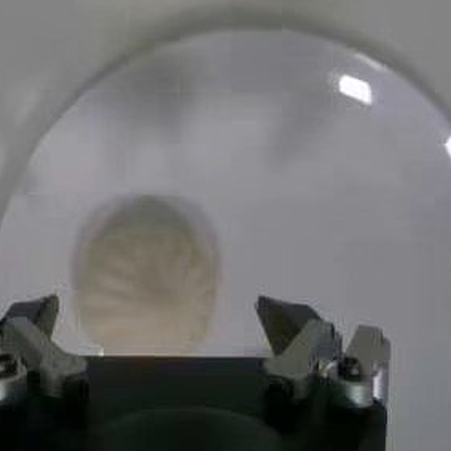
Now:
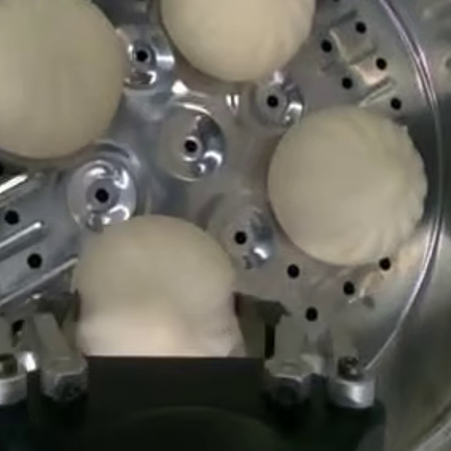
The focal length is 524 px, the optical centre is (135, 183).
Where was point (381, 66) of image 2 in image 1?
out of view
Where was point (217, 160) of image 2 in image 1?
out of view
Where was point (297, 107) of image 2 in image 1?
out of view
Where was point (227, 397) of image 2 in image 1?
on the gripper
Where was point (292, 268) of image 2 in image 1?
out of view
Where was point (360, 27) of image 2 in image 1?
out of view
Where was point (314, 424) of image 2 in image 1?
on the gripper
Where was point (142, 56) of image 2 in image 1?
out of view
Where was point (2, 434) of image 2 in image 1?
on the gripper
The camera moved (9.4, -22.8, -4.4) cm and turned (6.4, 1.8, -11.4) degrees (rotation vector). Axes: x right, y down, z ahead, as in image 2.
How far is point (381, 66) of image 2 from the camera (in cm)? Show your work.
Match in image 1: out of view, so can't triangulate
Estimated depth ≈ 27.3 cm
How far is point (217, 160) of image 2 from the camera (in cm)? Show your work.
Match in image 1: out of view, so can't triangulate
Estimated depth ≈ 25.8 cm
